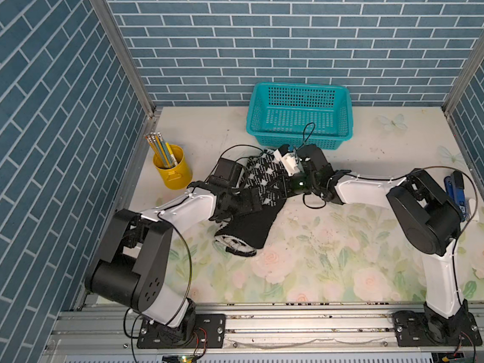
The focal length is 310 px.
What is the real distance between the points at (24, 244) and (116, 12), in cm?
67.5
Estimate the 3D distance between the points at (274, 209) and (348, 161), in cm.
31.9
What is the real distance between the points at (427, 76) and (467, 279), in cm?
68.4
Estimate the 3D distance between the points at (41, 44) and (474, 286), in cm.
122.5
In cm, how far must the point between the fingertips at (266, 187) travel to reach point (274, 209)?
7.0
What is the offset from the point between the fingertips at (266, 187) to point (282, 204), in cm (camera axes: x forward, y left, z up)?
-0.2, -4.8, -5.2
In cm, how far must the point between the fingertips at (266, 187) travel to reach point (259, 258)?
19.9
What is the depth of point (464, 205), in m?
0.933
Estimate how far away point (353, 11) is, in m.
0.965
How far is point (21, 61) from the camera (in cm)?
66.9
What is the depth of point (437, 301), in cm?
63.4
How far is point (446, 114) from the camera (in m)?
1.267
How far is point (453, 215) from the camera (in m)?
0.557
